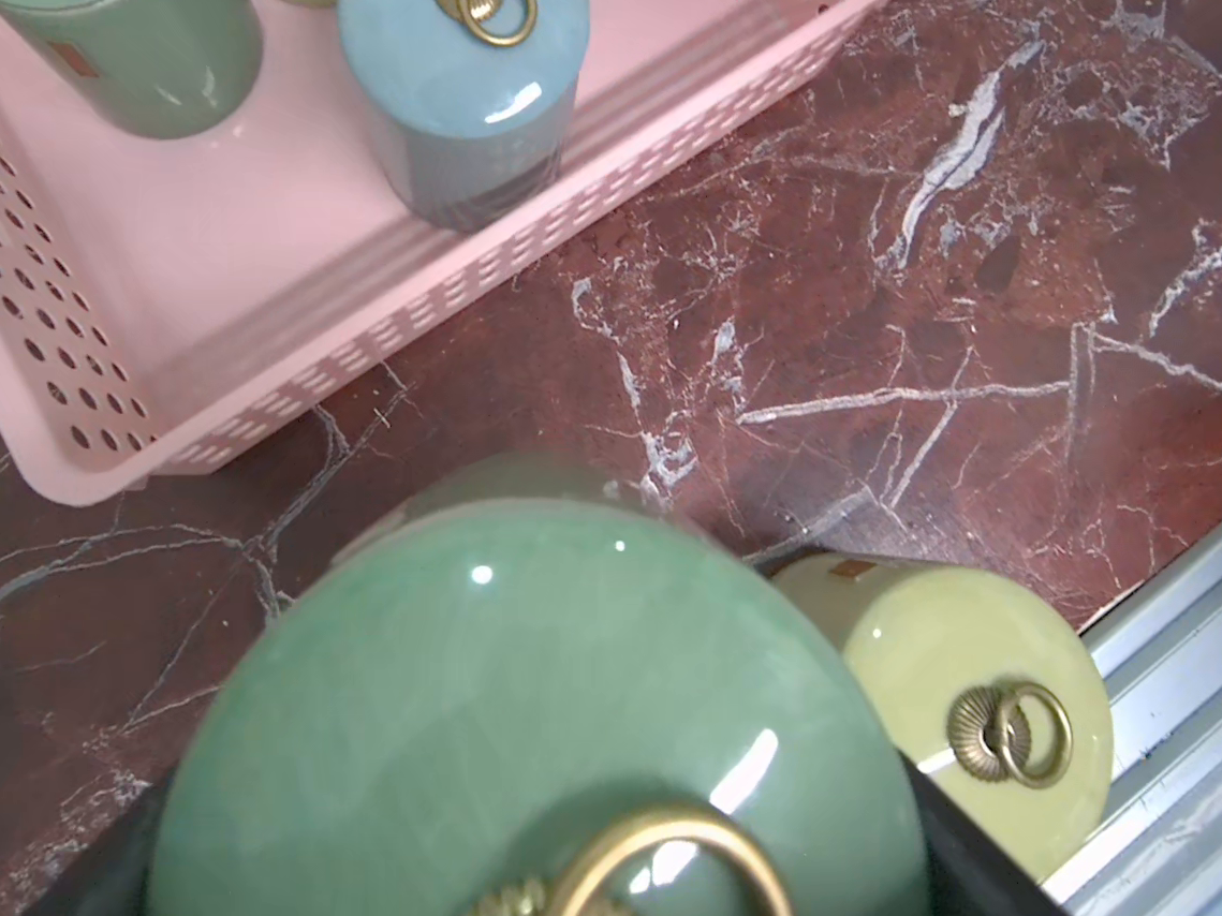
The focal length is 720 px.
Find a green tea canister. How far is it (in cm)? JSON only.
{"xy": [512, 709], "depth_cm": 6.5}
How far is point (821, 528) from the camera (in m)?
0.295
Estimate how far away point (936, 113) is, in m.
0.328
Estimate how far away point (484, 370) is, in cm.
29.8
